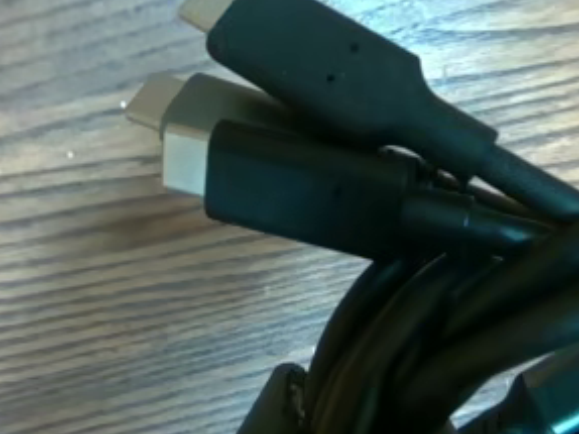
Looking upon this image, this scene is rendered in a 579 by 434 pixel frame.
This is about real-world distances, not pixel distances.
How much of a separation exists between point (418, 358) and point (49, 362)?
13.6 centimetres

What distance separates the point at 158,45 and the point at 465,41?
0.087 metres

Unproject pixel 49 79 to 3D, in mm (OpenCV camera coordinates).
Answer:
(-63, -37, 181)

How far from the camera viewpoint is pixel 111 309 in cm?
18.9

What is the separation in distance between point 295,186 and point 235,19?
0.028 meters

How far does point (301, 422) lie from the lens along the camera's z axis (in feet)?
0.256

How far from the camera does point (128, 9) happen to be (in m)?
0.179

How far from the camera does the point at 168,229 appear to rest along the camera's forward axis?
18.7 cm

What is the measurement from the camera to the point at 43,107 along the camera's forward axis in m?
0.182

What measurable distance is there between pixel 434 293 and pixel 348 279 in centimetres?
10.7

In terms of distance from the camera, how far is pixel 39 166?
0.602 feet

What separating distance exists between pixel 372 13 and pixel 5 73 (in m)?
0.100

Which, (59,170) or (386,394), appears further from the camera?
(59,170)

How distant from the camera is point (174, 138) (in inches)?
3.79

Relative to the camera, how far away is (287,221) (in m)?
0.094

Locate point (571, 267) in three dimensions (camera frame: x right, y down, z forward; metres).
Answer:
(0.034, 0.006, 0.076)

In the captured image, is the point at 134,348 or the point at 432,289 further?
the point at 134,348

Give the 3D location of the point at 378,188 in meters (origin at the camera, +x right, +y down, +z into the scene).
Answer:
(0.012, -0.004, 0.088)

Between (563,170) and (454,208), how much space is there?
12.1 centimetres

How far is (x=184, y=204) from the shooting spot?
0.186 m
